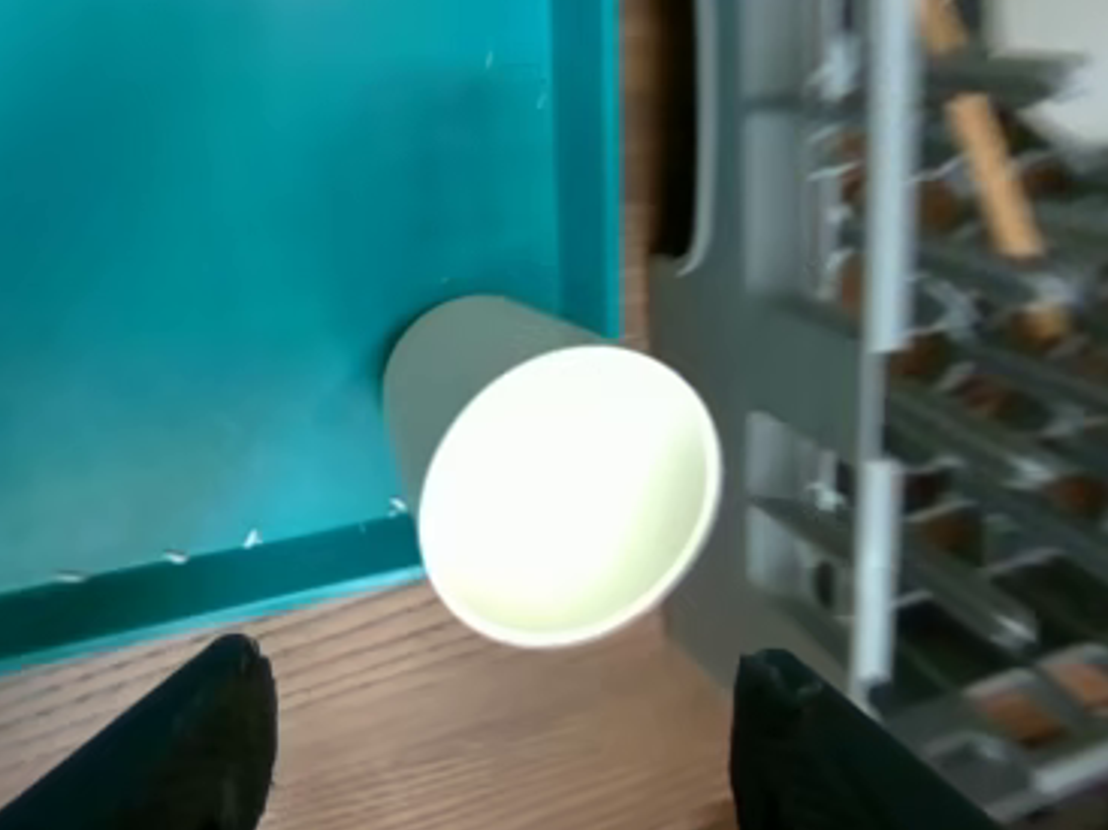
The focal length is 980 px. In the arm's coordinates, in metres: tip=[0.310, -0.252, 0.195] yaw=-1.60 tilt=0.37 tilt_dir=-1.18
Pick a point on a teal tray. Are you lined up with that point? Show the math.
Teal tray: at (70, 92)
Where the gripper would land: (264, 258)
Gap right in the picture ≈ -0.045 m
Gap up in the picture ≈ 0.046 m
Picture right, in the arm's axes = (cos(yaw), sin(yaw)) = (cos(-1.60), sin(-1.60)) = (-0.029, -1.000)
Picture up, in the arm's axes = (-sin(yaw), cos(yaw)) = (1.000, -0.029)
Move = gap right · picture right + gap up · picture up = -0.045 · (-0.029, -1.000) + 0.046 · (1.000, -0.029) = (0.047, 0.044) m
New position = tip + move = (0.310, -0.252) + (0.047, 0.044) = (0.357, -0.208) m
Length of the move = √(0.047² + 0.044²) = 0.064 m
Lined up (within 0.02 m)? 0.064 ≥ 0.02, so no
